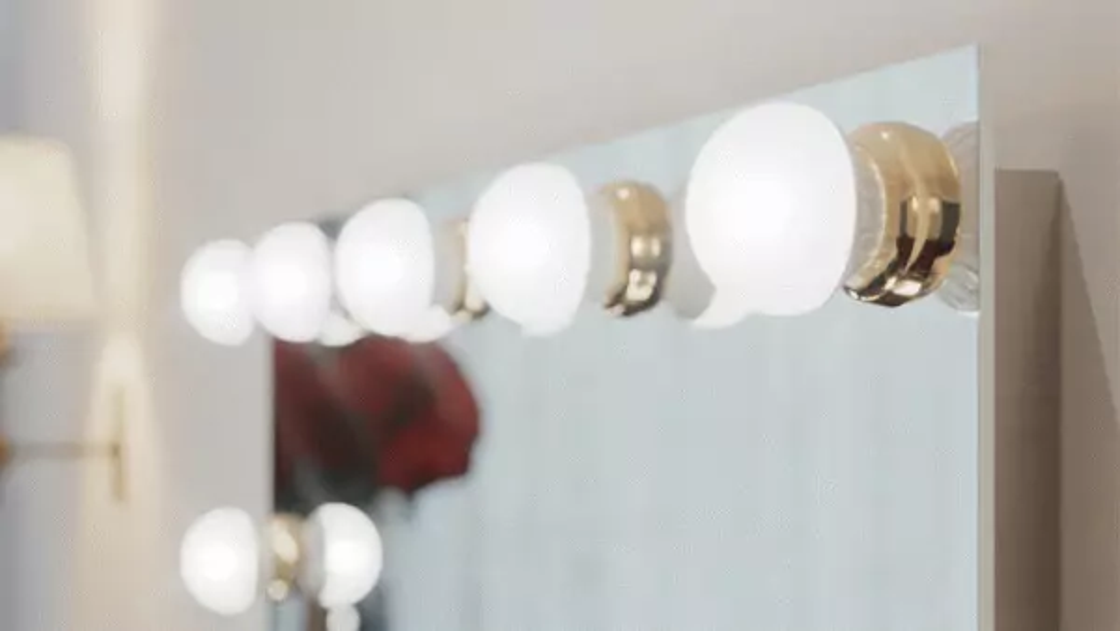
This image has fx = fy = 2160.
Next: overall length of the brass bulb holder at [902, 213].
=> 4.6 cm
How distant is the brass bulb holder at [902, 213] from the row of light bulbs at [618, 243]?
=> 12.3 cm
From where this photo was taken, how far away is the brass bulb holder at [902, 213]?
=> 55.0 cm
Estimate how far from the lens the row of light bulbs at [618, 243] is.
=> 65.1 cm
